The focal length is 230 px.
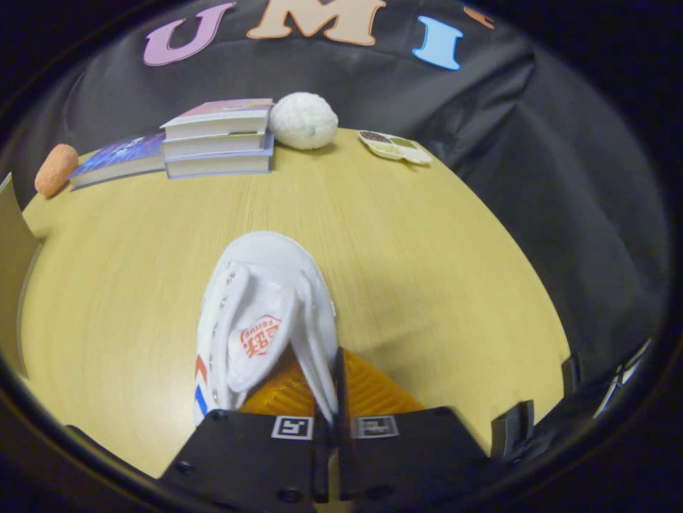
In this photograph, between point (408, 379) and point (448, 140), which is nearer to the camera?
point (408, 379)

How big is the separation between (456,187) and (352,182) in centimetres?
24.9

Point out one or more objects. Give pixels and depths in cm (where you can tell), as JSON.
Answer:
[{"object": "pale panel", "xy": [3, 270]}, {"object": "white knobbly ball", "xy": [303, 120], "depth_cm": 32.9}, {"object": "flatter blue book", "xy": [118, 159]}, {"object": "yellow wooden counter", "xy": [412, 257], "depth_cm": 25.3}, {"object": "small divided dish", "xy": [395, 147], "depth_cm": 46.9}]

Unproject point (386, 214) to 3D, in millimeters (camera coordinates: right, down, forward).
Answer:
(60, -65, 306)

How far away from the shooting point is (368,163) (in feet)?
1.385

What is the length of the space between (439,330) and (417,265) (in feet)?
0.284

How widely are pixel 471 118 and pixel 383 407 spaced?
3.013ft

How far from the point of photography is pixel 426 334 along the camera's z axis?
0.184 metres

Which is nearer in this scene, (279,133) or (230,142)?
(230,142)

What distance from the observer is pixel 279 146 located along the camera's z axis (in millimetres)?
404

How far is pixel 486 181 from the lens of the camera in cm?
71.5

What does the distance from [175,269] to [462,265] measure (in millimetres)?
315

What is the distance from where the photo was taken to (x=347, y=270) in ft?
0.724

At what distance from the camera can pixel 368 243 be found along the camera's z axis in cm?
25.6

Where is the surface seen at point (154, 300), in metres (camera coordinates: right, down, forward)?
(-0.161, 0.042, 0.152)

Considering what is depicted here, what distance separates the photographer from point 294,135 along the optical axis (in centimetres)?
34.8

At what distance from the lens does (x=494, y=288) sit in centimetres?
24.3

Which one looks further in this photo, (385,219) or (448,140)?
(448,140)
